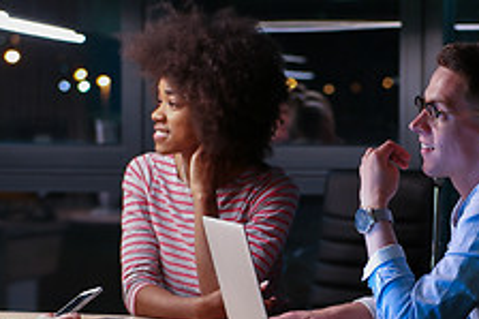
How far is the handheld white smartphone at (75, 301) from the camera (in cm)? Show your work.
Edge pixels: (60, 316), (100, 286)
Actual span parallel to the image plane ≈ 10.6 cm
Span in the image = √((100 - 60)² + (316 - 286)²) = 50 px
Focal length ≈ 1230 px
Depth = focal length · actual span / span in the image = 1230 · 10.6 / 50 = 260.8 cm
